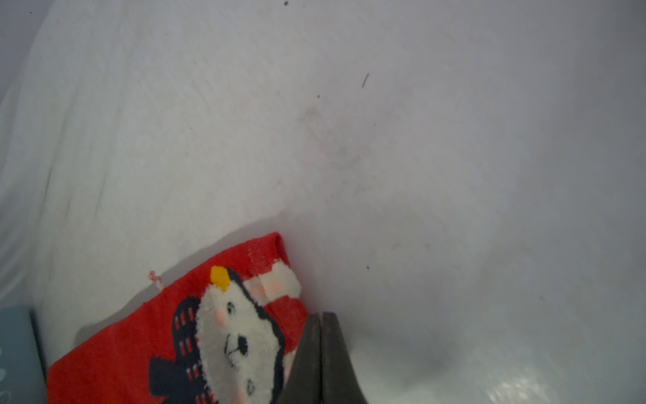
For this image, determine the depth of the bear sock at (x=114, y=360). I'd say 5.2 inches.
What is the direct line distance between the point at (x=519, y=52) and the bear sock at (x=114, y=360)? Approximately 9.5 inches.
Please tell me the depth of the point at (x=181, y=96) as seen from the camera. 5.4 inches from the camera.
Tell me how far into the scene the point at (x=395, y=58) sits, measured from the camera. 3.7 inches from the camera.
Work out how far the point at (x=538, y=281) is from the camera's viewpoint. Looks like 3.0 inches.
Taking depth into account, what's the distance between the point at (x=538, y=281) and the point at (x=546, y=358)? Roughly 0.9 inches in a straight line.
